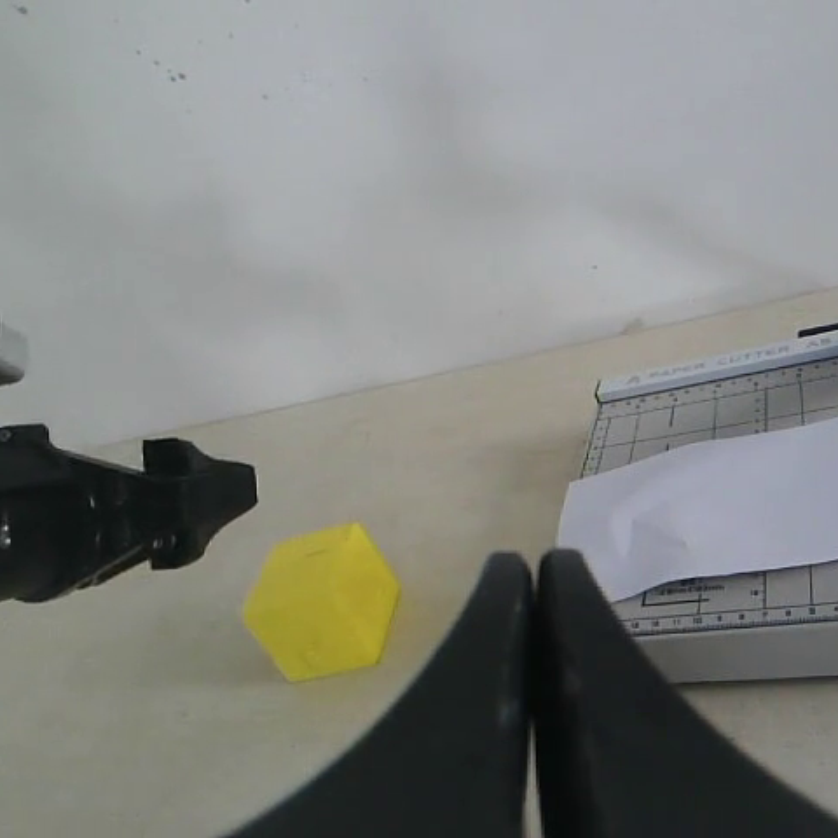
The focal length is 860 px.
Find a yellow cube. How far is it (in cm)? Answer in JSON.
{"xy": [322, 601], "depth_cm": 48.2}
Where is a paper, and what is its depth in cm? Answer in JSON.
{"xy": [814, 493], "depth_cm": 42.5}
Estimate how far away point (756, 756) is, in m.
0.364
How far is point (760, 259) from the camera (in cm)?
66.6
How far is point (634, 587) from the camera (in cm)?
41.8
